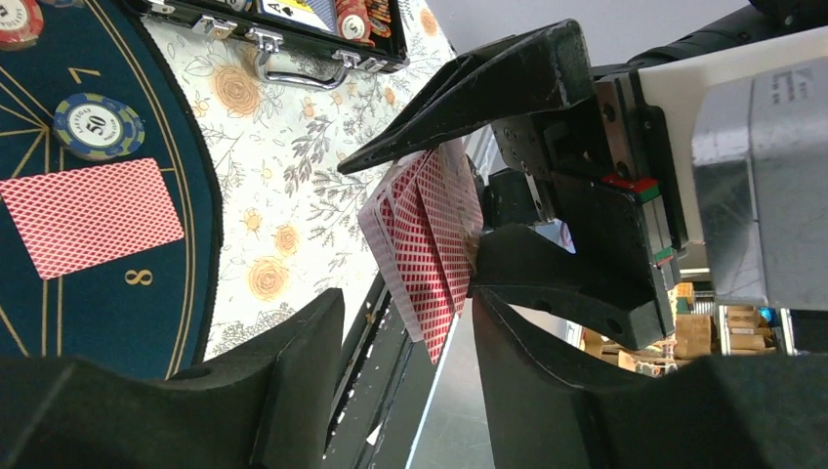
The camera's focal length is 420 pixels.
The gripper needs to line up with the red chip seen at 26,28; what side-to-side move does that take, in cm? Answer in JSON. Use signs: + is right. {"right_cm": -23.4}
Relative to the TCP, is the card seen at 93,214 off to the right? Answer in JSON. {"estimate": false}
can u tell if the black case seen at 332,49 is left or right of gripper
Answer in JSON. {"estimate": "left"}
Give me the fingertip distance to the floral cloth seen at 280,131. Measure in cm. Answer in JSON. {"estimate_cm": 31.4}
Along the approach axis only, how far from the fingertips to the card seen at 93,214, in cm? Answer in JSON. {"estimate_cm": 10.9}
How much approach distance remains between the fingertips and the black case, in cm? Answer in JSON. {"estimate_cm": 34.1}
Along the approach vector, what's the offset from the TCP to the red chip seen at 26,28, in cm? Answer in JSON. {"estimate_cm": 17.9}
